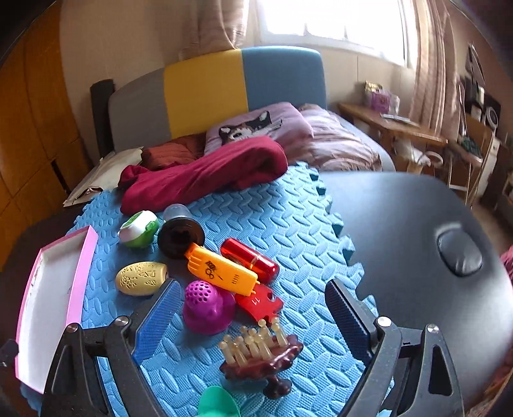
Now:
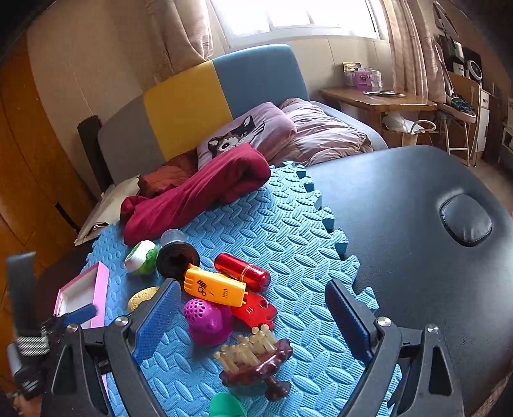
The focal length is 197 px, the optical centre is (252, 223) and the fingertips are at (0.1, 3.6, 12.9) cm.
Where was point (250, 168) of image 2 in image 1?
[270, 160]
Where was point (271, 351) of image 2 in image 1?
[283, 345]
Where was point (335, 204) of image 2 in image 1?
[344, 212]
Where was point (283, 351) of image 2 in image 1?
[297, 347]
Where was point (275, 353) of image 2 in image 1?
[288, 348]
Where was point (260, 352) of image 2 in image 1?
[271, 346]
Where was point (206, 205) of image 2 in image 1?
[216, 187]
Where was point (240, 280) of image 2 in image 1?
[250, 268]
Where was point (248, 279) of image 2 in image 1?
[256, 269]
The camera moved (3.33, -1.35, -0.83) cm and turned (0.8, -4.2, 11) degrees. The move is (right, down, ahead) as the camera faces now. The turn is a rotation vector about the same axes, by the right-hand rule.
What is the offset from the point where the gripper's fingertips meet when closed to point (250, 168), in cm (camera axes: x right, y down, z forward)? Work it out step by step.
In image 1: (270, 160)
Lens distortion: small
With the camera's turn undone = (270, 160) rotated by (-0.8, 4.2, -11) degrees = (272, 159)
Disparity in x = 272 - 250 = 22 px
Pixels from centre = 272 - 252 = 20 px
Depth = (focal length · move right - pixels from centre · move ahead) / disparity = (197 · 3.33 - 20 · (-0.83)) / 22 = (656.01 - (-16.6)) / 22 = 672.61 / 22 = 30.6 cm
Right of the camera ≈ -0.2 cm
Down from the camera ≈ -8.8 cm
From the fingertips = (right, down, depth) - fingertips = (-0.2, -8.8, 30.6) - (0.1, 3.6, 12.9) = (-0.3, -12.4, 17.7) cm
Between the fingers? no
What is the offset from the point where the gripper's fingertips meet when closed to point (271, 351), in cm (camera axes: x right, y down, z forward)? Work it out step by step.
In image 1: (283, 345)
Lens distortion: too large to triangulate
Depth by eye ≈ 12.3 cm
Right of the camera ≈ 1.4 cm
Down from the camera ≈ 9.4 cm
From the fingertips = (right, down, depth) - fingertips = (1.4, 9.4, 12.3) - (0.1, 3.6, 12.9) = (1.3, 5.8, -0.6) cm
Between the fingers? no
